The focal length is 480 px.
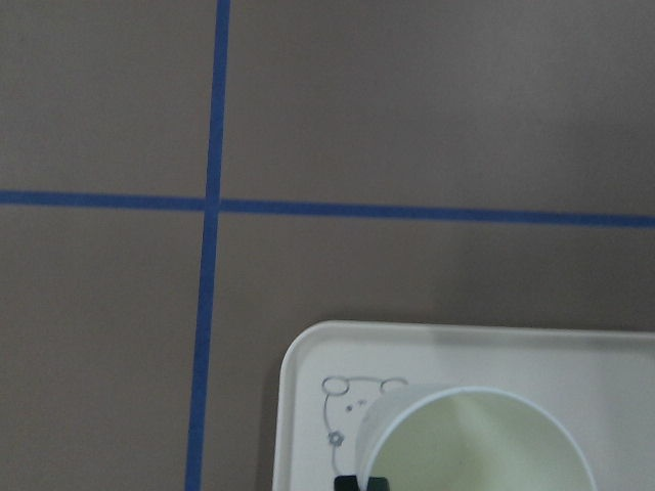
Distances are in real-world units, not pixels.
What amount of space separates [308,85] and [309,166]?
6.7 cm

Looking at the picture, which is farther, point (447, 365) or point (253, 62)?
point (253, 62)

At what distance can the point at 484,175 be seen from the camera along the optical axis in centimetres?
37.4

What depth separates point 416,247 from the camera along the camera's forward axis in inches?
13.96

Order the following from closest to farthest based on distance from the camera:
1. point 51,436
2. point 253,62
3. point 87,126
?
point 51,436
point 87,126
point 253,62

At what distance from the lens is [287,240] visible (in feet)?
1.127

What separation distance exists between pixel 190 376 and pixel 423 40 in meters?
0.317

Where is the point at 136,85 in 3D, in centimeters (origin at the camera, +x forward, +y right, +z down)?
(35.3, -14.2, -12.1)

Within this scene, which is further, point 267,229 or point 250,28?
point 250,28

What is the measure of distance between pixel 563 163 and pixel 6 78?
1.405ft

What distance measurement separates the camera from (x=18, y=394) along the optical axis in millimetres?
302

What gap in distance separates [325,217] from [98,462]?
0.721ft

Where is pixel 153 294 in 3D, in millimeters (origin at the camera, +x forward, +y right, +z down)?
(324, -119, 31)

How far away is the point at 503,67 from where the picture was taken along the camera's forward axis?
15.59 inches

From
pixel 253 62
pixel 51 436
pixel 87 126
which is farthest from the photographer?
pixel 253 62

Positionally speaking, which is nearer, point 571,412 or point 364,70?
point 571,412

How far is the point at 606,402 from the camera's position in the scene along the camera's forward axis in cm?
34.7

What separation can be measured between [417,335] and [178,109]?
240 mm

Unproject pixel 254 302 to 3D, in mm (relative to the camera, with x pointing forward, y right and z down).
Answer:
(331, -51, 38)

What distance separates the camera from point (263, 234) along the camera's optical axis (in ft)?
1.123

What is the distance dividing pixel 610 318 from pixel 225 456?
29.8 centimetres

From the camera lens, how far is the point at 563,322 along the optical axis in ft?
1.169

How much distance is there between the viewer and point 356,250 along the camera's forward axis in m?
0.348
